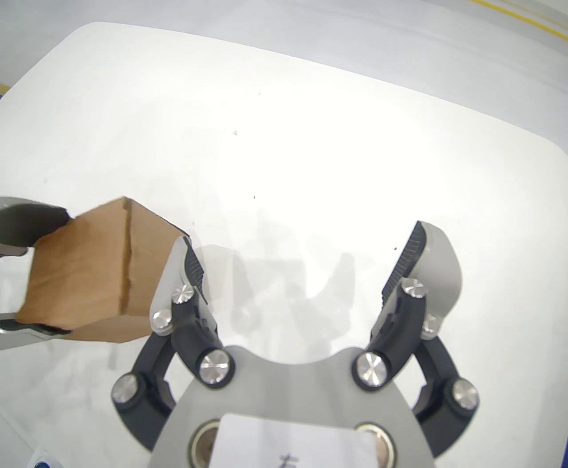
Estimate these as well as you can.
What's the distance to the spot at pixel (204, 189) from the camera position? No need to be exact. Say it as you would aloud. Twenty-six centimetres
Figure out whether the spot at pixel (217, 54) or the spot at pixel (418, 65) is nearer the camera. The spot at pixel (217, 54)
Does the spot at pixel (409, 426) or the spot at pixel (479, 103) sit farther from the camera? The spot at pixel (479, 103)
Estimate the camera's range to the spot at pixel (154, 63). No need to be exact. Say it as you would aloud. Thirty-five centimetres
Find the real distance, not the image one, between the spot at pixel (479, 103) and the spot at pixel (154, 63). No need to be exact. Say it as you would aloud. One hundred sixty-one centimetres
What's the camera's distance to the spot at pixel (104, 77)? No need to be exact. Say it as you would aloud. Thirty-four centimetres
